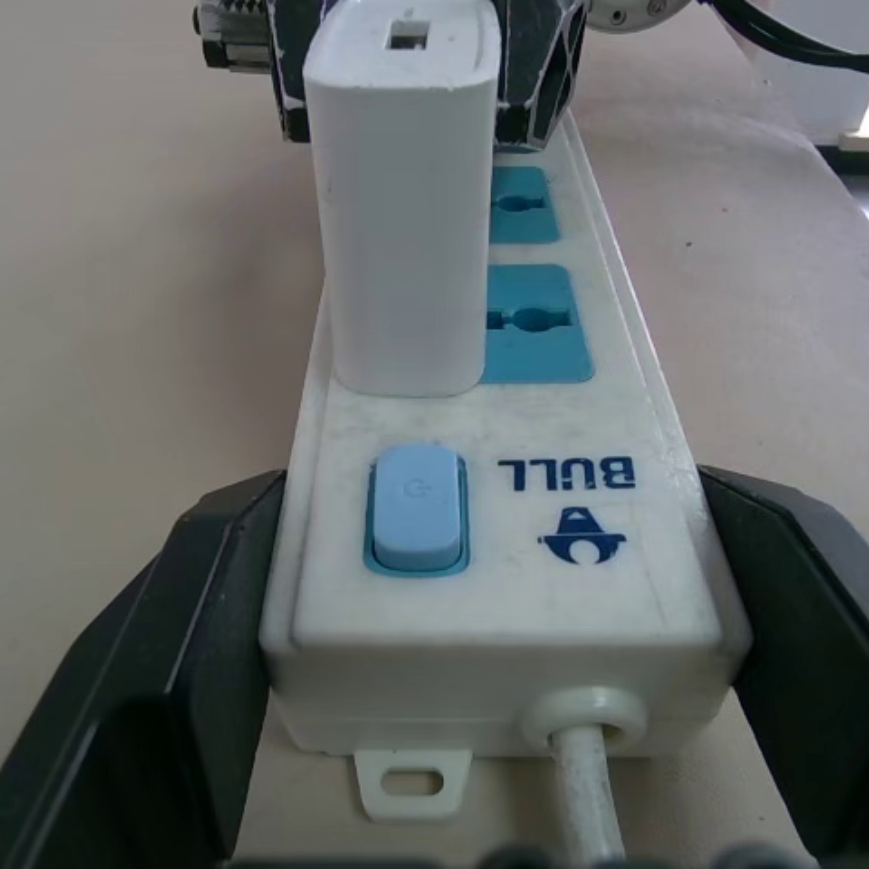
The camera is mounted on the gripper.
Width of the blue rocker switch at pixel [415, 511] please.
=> approximately 1.2 cm
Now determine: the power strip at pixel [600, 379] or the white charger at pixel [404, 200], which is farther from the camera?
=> the power strip
